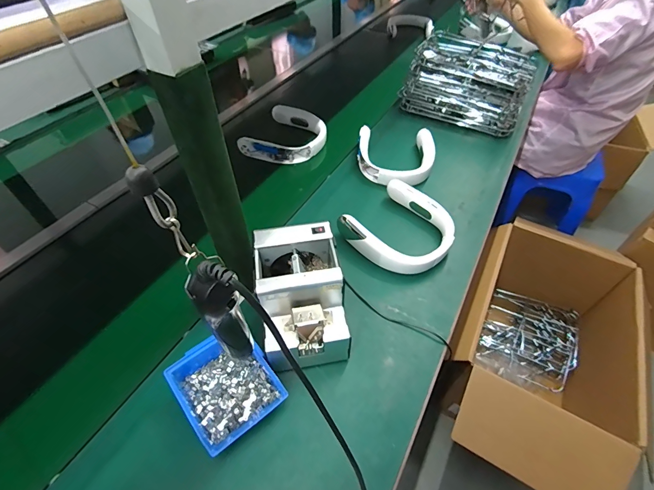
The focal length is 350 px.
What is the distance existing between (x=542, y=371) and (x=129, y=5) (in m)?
1.59

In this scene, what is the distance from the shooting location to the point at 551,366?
130.8 cm

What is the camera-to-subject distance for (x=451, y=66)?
1028mm

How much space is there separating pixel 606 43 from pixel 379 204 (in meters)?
0.85

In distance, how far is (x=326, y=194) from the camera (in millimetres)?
843

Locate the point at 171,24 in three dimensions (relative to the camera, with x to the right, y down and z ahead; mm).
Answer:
(-144, -205, 321)

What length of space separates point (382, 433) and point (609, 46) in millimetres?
1225

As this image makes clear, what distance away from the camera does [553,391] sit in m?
1.25

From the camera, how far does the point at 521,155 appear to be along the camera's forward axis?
1410mm

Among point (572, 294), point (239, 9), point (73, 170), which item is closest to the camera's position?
point (239, 9)

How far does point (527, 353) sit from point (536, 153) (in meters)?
0.78

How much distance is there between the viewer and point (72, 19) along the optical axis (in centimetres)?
28.6

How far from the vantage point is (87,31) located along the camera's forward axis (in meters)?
0.30

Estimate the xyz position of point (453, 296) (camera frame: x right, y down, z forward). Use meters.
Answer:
(0.235, 0.095, 0.644)

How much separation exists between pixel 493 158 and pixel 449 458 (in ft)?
3.30

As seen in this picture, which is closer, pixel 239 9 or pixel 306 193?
pixel 239 9

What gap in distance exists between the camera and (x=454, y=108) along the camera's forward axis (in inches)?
41.21

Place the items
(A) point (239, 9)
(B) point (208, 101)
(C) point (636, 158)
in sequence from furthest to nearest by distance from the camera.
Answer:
(C) point (636, 158) > (A) point (239, 9) > (B) point (208, 101)

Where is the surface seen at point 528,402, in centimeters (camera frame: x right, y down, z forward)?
(51.6, 40.6, 88.9)

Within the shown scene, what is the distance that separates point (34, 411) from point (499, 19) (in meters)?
1.80

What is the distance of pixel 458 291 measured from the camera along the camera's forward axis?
65.1 centimetres

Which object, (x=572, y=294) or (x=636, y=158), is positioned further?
(x=636, y=158)

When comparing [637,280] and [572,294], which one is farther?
[572,294]
